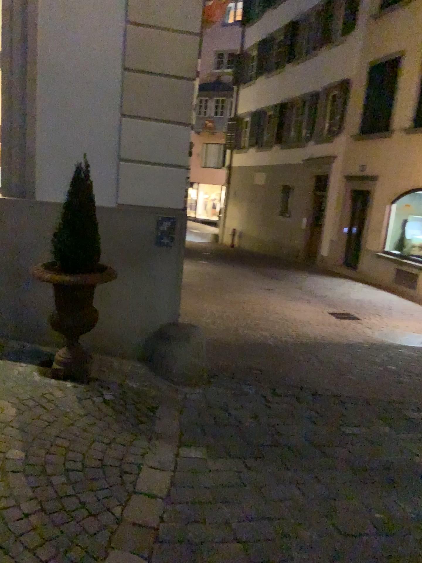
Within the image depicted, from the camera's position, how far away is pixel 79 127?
3406mm

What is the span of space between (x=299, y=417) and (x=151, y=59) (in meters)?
2.78

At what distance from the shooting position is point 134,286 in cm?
367

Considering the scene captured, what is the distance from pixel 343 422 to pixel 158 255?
1823mm

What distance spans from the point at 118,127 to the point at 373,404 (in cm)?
288

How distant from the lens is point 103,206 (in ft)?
11.6

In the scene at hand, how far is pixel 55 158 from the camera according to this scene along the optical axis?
3.42 metres

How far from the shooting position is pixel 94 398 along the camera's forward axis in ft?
9.82

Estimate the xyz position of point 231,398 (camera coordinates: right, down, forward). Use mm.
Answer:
(156, 931, 3547)

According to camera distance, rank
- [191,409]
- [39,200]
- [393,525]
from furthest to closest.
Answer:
[39,200]
[191,409]
[393,525]

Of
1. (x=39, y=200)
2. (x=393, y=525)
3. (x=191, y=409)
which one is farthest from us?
(x=39, y=200)

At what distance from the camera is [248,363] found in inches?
174

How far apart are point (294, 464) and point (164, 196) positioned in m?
2.11

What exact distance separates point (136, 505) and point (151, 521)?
11 centimetres

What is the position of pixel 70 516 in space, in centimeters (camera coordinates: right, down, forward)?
(-57, 99, 191)

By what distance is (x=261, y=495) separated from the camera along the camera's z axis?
2289 millimetres

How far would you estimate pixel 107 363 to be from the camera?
360cm

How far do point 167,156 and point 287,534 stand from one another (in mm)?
2632

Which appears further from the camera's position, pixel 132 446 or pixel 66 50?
pixel 66 50

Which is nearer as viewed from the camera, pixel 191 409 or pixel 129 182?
pixel 191 409

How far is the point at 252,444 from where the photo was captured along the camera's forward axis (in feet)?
9.29

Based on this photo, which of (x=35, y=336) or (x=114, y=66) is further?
(x=35, y=336)

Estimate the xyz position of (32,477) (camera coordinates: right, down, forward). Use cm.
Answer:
(-80, 91, 210)
